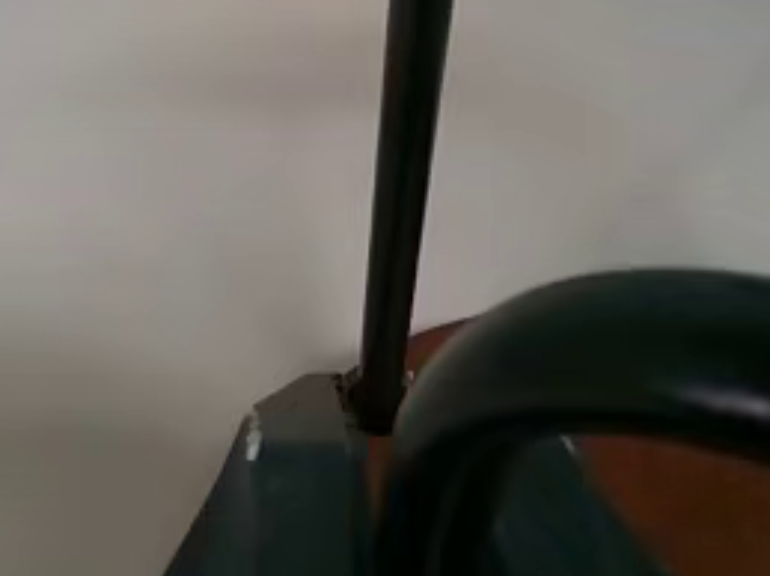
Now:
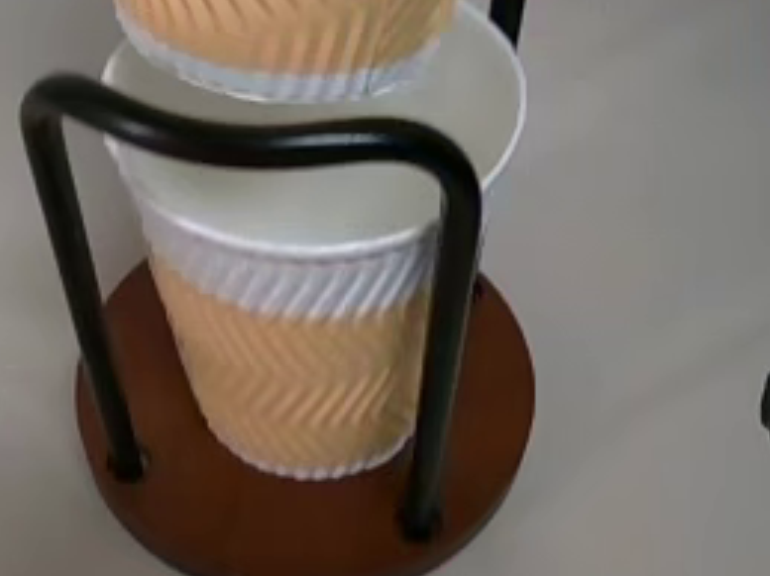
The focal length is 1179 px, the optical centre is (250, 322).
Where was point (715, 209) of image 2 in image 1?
out of view
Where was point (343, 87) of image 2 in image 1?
moved
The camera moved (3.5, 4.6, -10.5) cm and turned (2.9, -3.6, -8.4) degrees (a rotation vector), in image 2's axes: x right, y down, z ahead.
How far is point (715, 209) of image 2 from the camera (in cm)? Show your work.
Match in image 1: out of view, so can't triangulate
Depth by eye ≈ 30.5 cm
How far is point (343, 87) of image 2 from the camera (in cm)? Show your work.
Match in image 1: it moved, so can't triangulate
Depth by eye ≈ 16.5 cm
